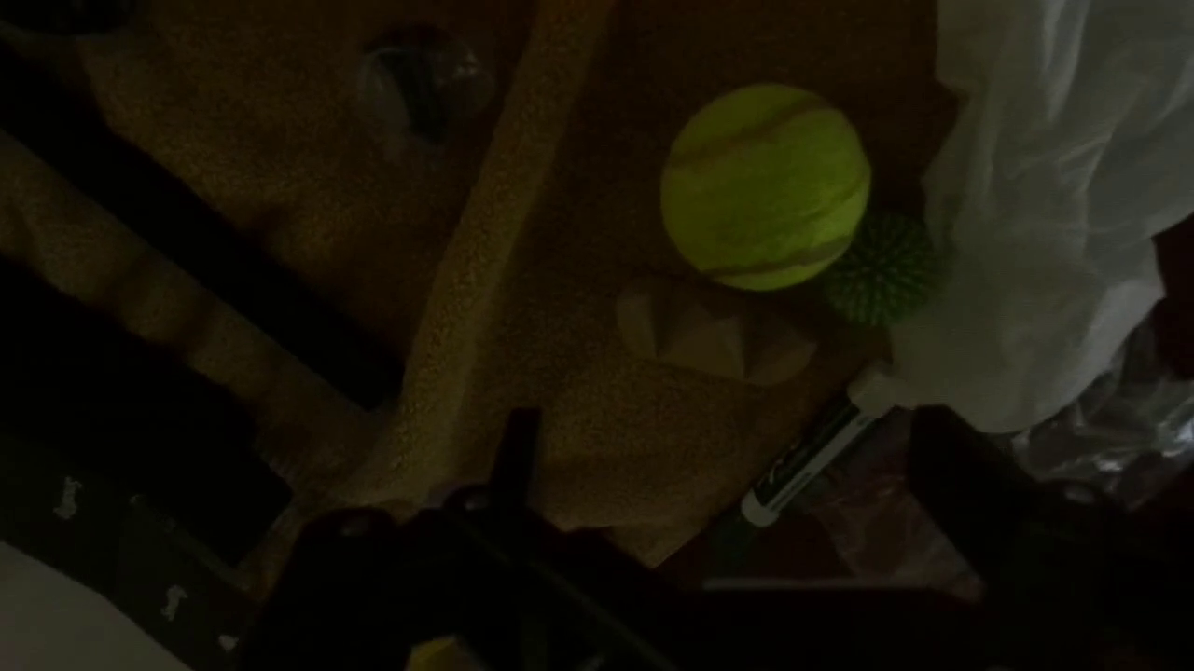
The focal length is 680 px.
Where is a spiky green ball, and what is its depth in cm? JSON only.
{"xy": [881, 270], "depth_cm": 22.5}
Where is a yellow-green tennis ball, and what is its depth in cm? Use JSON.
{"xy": [765, 186], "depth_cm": 18.8}
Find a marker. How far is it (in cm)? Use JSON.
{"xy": [821, 446], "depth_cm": 27.6}
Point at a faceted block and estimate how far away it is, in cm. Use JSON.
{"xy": [714, 331], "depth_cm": 24.9}
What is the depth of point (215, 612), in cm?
27.9
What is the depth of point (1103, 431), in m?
0.227
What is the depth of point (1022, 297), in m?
0.206
